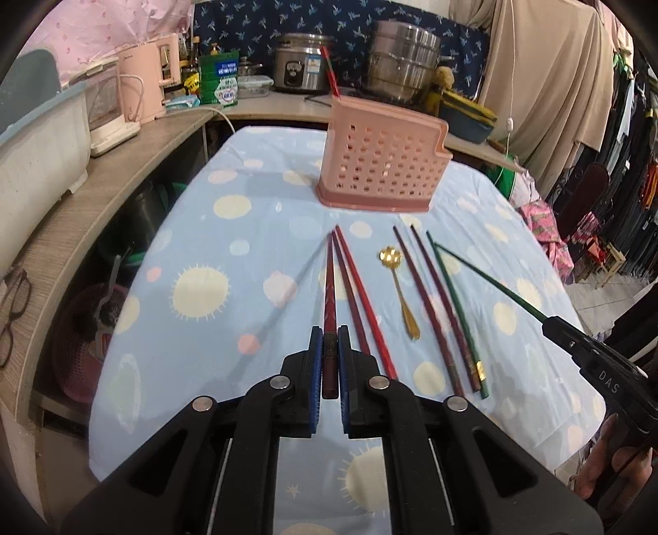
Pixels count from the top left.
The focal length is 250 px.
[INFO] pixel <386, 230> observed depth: 33.6 centimeters
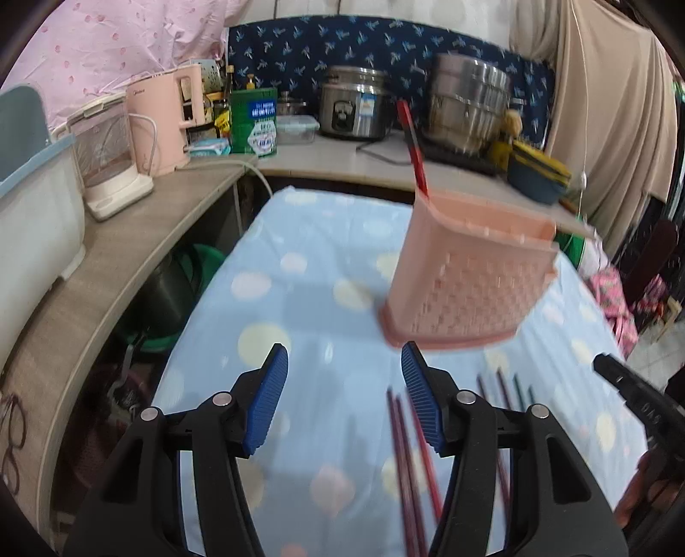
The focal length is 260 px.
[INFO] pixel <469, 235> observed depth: 16.5 centimeters
